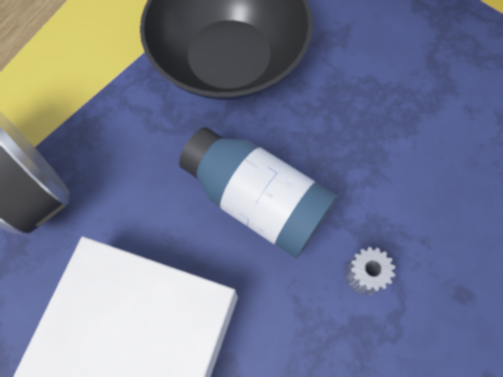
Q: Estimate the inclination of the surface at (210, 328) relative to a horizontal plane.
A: 0°
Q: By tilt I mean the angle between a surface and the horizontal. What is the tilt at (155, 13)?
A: 66°
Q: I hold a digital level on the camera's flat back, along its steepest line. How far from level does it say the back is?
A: 21°
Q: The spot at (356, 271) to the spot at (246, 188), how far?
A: 7.6 cm
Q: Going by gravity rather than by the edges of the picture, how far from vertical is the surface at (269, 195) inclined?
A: 74°
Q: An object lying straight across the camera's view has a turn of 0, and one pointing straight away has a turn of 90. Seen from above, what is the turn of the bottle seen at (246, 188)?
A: 35°
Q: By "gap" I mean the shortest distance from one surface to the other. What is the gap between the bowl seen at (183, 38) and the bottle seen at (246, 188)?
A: 1.9 cm
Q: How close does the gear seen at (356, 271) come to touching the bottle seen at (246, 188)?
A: 2.6 cm
